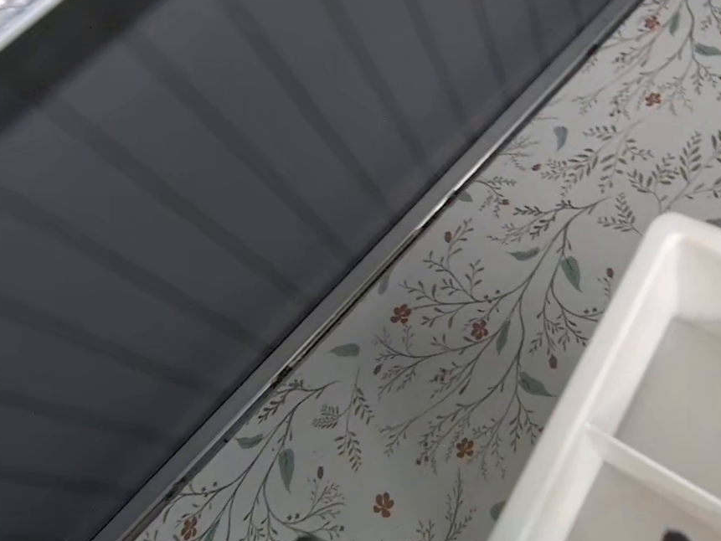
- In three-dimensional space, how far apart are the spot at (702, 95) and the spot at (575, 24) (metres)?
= 0.162
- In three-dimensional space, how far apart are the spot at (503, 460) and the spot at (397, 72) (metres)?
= 0.303
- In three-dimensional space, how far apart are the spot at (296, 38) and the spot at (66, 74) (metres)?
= 0.139
